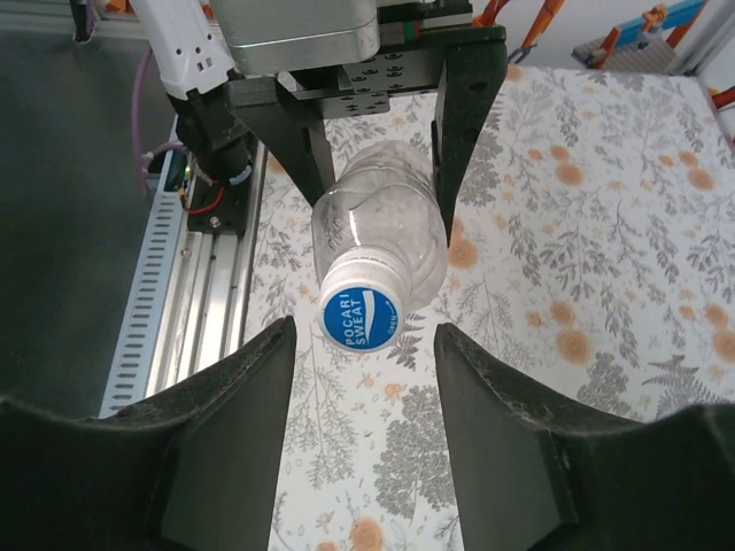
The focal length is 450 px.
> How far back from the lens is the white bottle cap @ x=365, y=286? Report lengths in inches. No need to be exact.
approximately 6 in
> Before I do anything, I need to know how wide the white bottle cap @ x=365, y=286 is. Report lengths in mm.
approximately 29 mm
